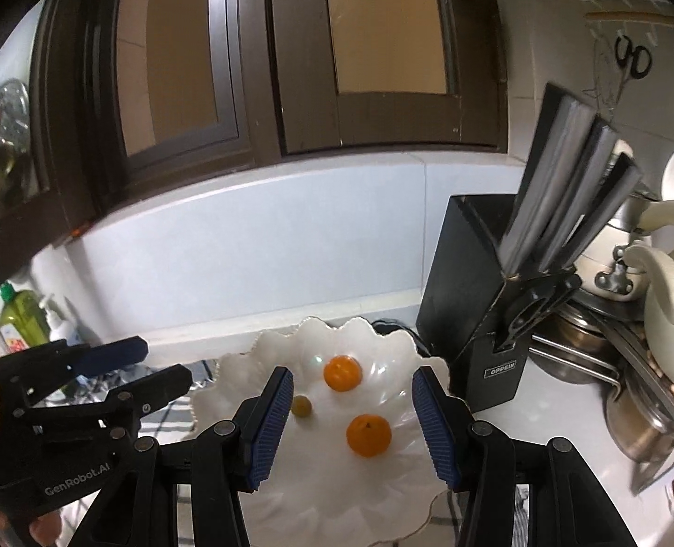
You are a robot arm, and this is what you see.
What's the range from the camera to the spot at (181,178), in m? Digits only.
0.394
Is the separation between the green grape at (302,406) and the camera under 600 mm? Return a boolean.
true
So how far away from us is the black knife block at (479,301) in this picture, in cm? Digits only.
21.5
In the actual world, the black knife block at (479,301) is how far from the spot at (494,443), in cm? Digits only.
17.3
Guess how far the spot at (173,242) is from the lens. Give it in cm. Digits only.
34.0
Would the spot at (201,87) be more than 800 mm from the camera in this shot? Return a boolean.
false
